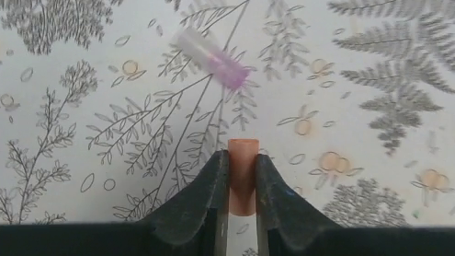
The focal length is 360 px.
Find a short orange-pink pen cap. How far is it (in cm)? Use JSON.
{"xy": [242, 148], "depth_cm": 14.3}
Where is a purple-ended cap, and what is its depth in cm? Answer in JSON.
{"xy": [211, 59], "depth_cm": 19.1}
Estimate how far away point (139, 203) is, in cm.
19.1
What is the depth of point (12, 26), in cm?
18.1
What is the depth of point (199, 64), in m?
0.190
